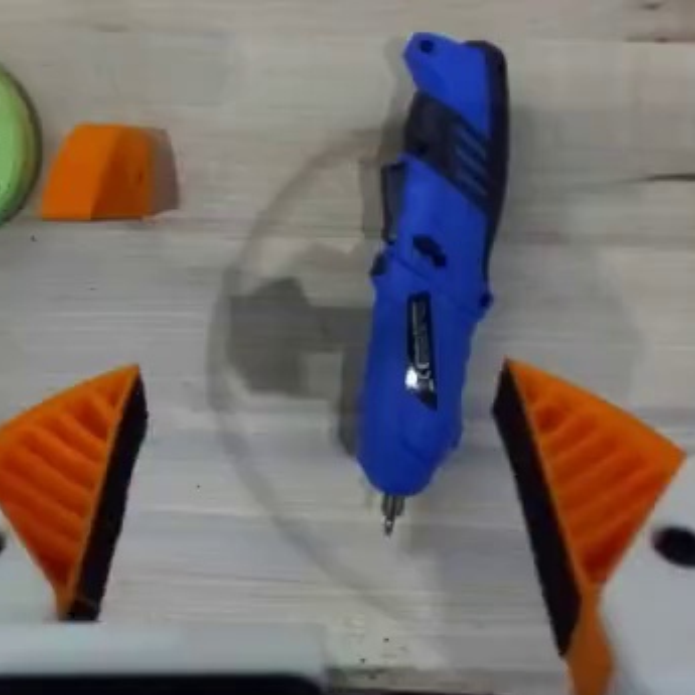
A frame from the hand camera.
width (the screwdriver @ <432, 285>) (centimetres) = 5.2
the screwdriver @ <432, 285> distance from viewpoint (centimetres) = 31.6
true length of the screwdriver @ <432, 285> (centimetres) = 19.9
